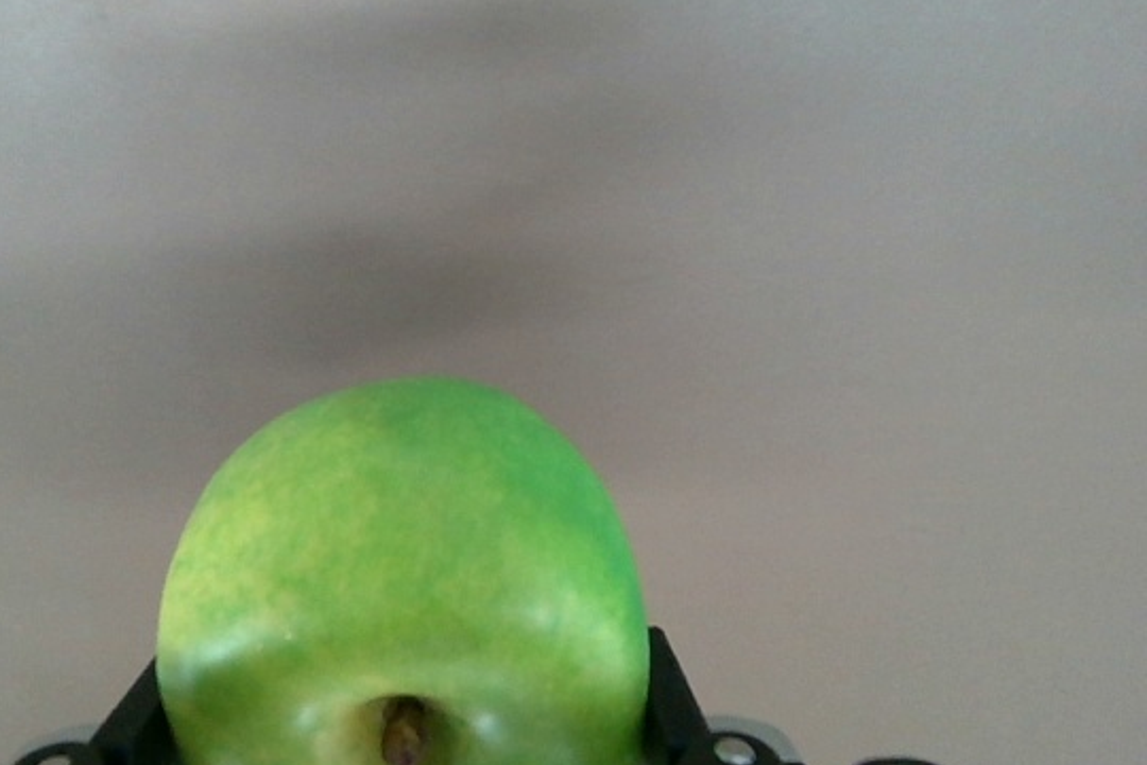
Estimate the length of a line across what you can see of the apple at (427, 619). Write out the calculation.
Actual size ≈ 7.3 cm
Endpoints: (160, 619), (644, 619)
Size in the image = 644 - 160 = 484 px
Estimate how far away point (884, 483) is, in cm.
43.1
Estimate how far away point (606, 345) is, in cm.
42.3
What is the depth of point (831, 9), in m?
0.340
